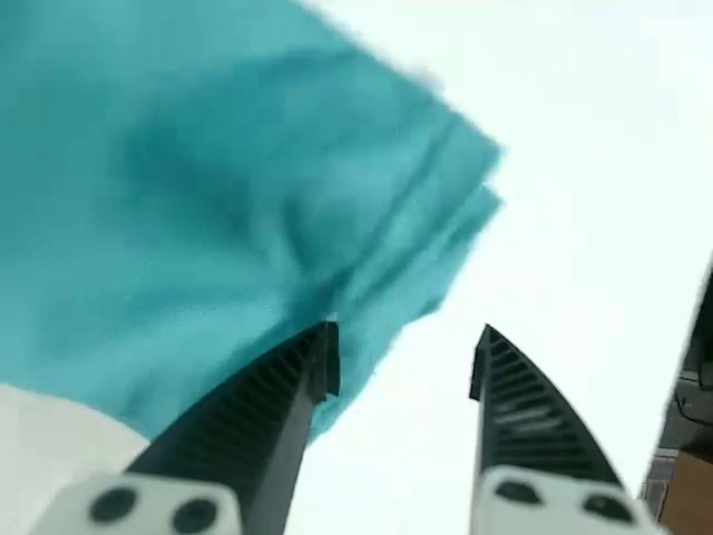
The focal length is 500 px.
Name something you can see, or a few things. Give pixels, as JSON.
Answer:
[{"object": "teal shirt", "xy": [202, 190]}]

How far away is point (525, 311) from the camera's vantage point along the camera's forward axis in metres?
0.281

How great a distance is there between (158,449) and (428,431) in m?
0.208

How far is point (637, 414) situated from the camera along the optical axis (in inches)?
12.82

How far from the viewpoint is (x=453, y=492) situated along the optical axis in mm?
286

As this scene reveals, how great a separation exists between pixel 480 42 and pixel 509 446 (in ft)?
0.692

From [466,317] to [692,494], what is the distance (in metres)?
1.325

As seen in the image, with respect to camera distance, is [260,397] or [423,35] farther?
[423,35]

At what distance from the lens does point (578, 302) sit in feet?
0.962

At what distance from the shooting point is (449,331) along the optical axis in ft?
0.860

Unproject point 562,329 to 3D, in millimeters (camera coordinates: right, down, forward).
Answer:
(122, 40, 292)

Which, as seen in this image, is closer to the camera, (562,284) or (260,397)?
(260,397)

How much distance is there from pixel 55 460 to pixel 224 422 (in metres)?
0.160

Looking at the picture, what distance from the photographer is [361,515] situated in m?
0.260

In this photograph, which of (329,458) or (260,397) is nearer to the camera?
(260,397)

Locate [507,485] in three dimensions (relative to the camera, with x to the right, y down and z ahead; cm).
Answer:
(2.3, 3.4, 7.6)

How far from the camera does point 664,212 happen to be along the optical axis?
302 mm

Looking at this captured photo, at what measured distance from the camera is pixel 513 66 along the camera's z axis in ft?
0.825
